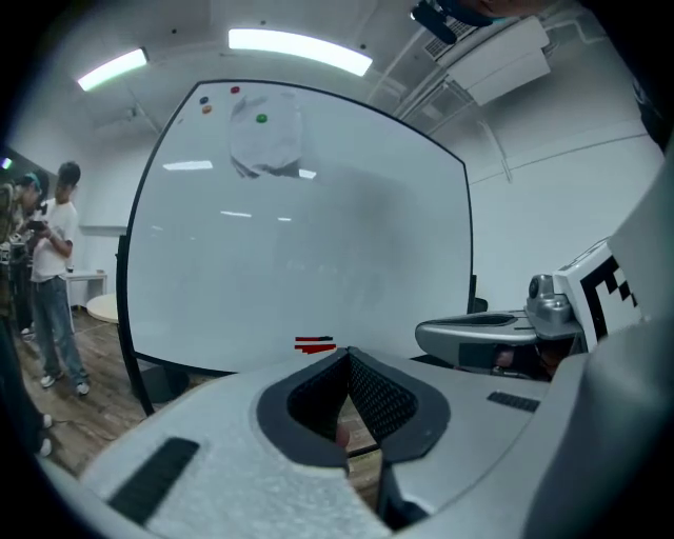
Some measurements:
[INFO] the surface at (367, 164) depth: 43.2 centimetres
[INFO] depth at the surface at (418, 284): 48.9 centimetres
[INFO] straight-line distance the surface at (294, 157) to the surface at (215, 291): 36.6 centimetres
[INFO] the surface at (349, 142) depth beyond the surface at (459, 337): 32.1 centimetres
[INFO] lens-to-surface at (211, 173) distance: 29.6 centimetres
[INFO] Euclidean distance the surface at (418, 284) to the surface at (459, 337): 43.0 centimetres
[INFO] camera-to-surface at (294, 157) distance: 32.7 centimetres
